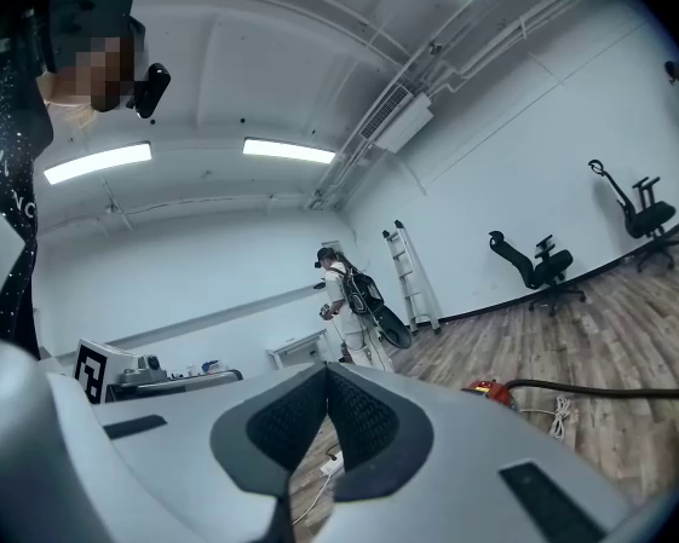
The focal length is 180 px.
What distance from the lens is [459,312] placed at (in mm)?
2843

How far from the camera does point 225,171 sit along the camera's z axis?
7.908 ft

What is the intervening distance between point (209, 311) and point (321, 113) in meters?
3.453

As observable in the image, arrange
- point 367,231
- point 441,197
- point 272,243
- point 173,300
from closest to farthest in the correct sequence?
point 173,300, point 441,197, point 272,243, point 367,231

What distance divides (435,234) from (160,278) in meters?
4.474

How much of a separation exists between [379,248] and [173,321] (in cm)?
396.8

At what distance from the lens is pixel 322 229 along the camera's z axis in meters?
4.032

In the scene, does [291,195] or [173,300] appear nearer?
[173,300]

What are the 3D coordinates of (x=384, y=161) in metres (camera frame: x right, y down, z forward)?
(0.909, -2.187, 3.323)

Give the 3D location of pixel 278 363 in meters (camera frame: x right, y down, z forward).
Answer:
(-0.792, 1.223, 2.174)

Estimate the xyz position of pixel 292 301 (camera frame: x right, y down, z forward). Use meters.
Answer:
(-0.845, 0.543, 3.173)

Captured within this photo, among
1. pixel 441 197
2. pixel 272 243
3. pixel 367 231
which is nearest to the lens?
pixel 441 197

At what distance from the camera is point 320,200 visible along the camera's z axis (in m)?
3.876

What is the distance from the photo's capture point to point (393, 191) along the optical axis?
132.23 inches

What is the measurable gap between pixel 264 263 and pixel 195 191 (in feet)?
5.489

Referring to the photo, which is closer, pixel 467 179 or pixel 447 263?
pixel 467 179

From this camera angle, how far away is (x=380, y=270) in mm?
4030

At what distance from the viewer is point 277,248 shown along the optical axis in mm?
3291

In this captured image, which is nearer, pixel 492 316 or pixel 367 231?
pixel 492 316

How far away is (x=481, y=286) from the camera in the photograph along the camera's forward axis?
250.2 centimetres

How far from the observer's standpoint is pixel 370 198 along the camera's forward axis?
3.810 metres

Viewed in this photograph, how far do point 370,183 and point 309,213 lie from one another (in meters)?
1.498

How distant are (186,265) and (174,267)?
19.7 centimetres
